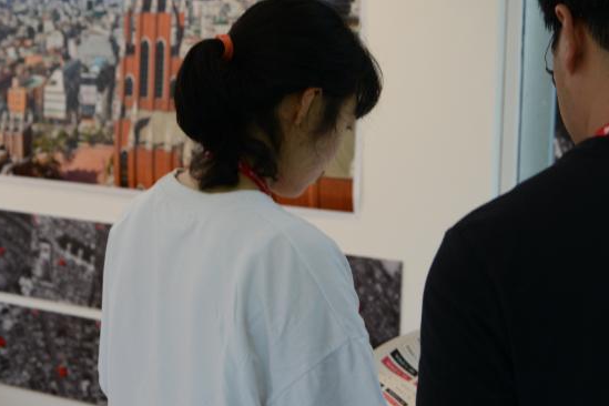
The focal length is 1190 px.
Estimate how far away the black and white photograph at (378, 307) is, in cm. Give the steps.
Opposite edges: (357, 256), (378, 347)
Actual size: about 29.5 cm
Size in the image = sqrt((378 - 357)^2 + (347 - 256)^2) = 93 px
Depth = focal length * actual size / size in the image = 1190 * 29.5 / 93 = 377.5 cm
